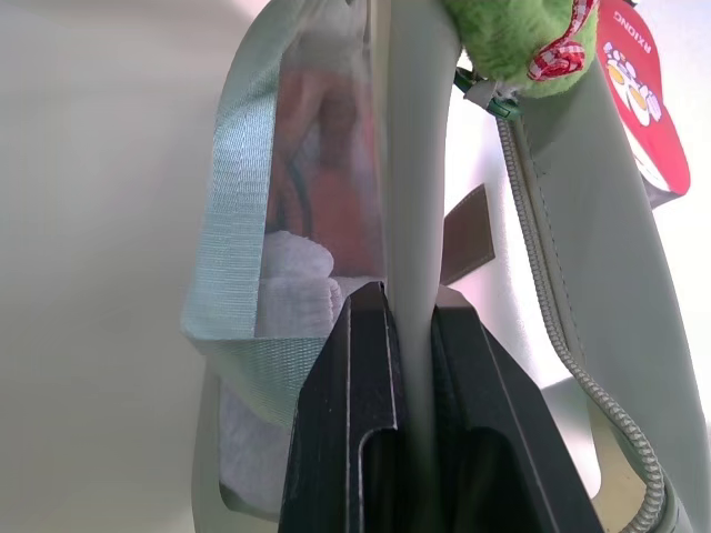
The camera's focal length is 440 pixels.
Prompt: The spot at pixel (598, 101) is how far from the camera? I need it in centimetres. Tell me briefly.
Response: Estimated at 11.0 centimeters.

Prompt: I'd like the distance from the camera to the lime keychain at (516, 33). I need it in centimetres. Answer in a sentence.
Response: That's 8.6 centimeters.

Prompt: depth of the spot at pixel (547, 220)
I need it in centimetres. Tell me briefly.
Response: Depth: 11.2 centimeters.

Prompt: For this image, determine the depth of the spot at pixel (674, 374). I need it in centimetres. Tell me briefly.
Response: Close to 9.8 centimeters.

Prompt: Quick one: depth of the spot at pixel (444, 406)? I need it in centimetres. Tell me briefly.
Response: Around 6.3 centimeters.

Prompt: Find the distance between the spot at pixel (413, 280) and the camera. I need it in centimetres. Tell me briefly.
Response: Roughly 7.2 centimeters from the viewpoint.

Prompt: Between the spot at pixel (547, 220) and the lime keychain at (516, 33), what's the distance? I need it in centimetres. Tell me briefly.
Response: Looks like 4.6 centimeters.

